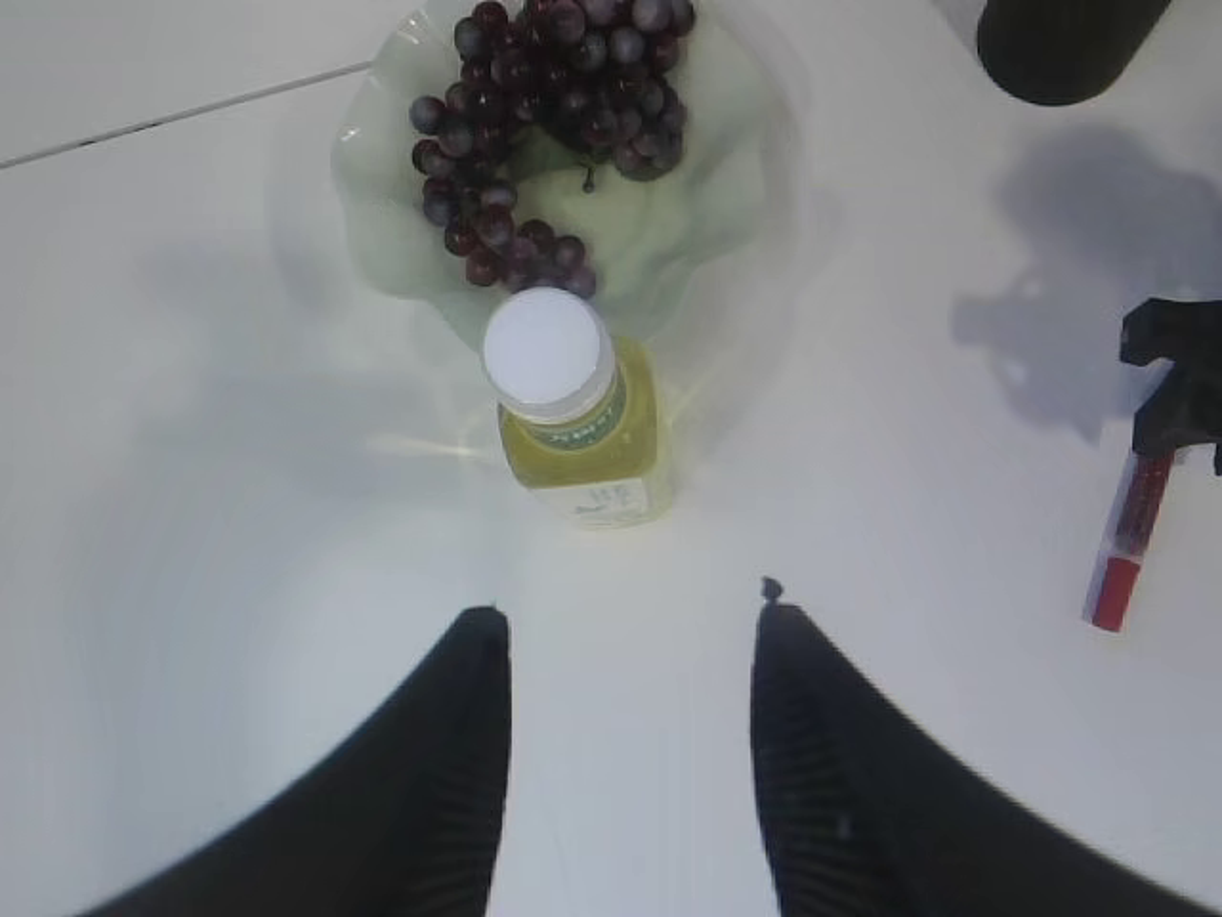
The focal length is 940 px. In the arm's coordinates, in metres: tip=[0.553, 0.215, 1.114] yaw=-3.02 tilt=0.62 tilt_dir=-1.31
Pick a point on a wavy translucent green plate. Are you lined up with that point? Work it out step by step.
Wavy translucent green plate: pixel (646, 230)
Going straight down, the gripper lands at: (691, 668)
Offset right in the picture ≈ -0.021 m
Offset up in the picture ≈ 0.231 m
Picture right, in the arm's axes = (cos(yaw), sin(yaw)) = (cos(-3.02), sin(-3.02)) = (-0.993, -0.121)
Picture up, in the arm's axes = (-sin(yaw), cos(yaw)) = (0.121, -0.993)
Move = offset right × picture right + offset up × picture up = -0.021 × (-0.993, -0.121) + 0.231 × (0.121, -0.993) = (0.049, -0.227) m
Target = tip + move = (0.553, 0.215) + (0.049, -0.227) = (0.602, -0.012) m
Length of the move = √(0.049² + (-0.227)²) = 0.232 m
Lined up (within 0.02 m)? 0.232 ≥ 0.02, so no
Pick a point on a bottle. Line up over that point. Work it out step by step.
Bottle: pixel (583, 428)
Going straight down, the gripper lands at: (691, 668)
Offset right in the picture ≈ -0.032 m
Offset up in the picture ≈ 0.077 m
Picture right, in the arm's axes = (cos(yaw), sin(yaw)) = (cos(-3.02), sin(-3.02)) = (-0.993, -0.121)
Picture up, in the arm's axes = (-sin(yaw), cos(yaw)) = (0.121, -0.993)
Move = offset right × picture right + offset up × picture up = -0.032 × (-0.993, -0.121) + 0.077 × (0.121, -0.993) = (0.041, -0.073) m
Target = tip + move = (0.553, 0.215) + (0.041, -0.073) = (0.594, 0.142) m
Length of the move = √(0.041² + (-0.073)²) = 0.084 m
Lined up before the move (within 0.02 m)? 0.084 ≥ 0.02, so no
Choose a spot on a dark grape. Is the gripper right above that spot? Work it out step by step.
Dark grape: pixel (625, 48)
Going straight down, the gripper lands at: (691, 668)
Offset right in the picture ≈ -0.027 m
Offset up in the picture ≈ 0.293 m
Picture right, in the arm's axes = (cos(yaw), sin(yaw)) = (cos(-3.02), sin(-3.02)) = (-0.993, -0.121)
Picture up, in the arm's axes = (-sin(yaw), cos(yaw)) = (0.121, -0.993)
Move = offset right × picture right + offset up × picture up = -0.027 × (-0.993, -0.121) + 0.293 × (0.121, -0.993) = (0.062, -0.288) m
Target = tip + move = (0.553, 0.215) + (0.062, -0.288) = (0.615, -0.073) m
Length of the move = √(0.062² + (-0.288)²) = 0.295 m
Lined up (within 0.02 m)? 0.295 ≥ 0.02, so no
